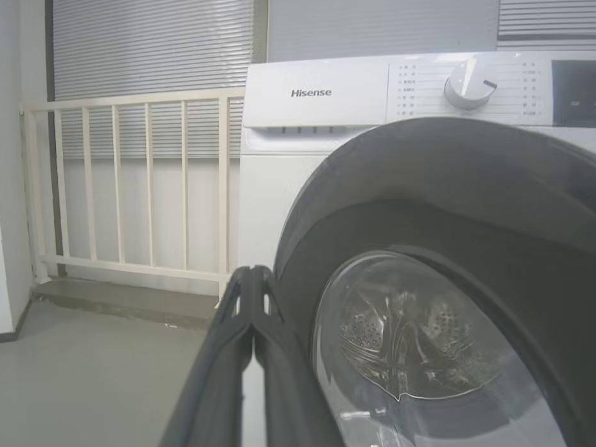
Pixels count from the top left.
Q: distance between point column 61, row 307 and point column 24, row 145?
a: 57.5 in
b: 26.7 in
b: 26.7 in

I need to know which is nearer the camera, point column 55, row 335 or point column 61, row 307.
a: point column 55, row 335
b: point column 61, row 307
a: point column 55, row 335

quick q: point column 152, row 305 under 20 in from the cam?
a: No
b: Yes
a: No

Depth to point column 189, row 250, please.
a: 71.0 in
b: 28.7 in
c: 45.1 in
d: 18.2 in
c: 45.1 in

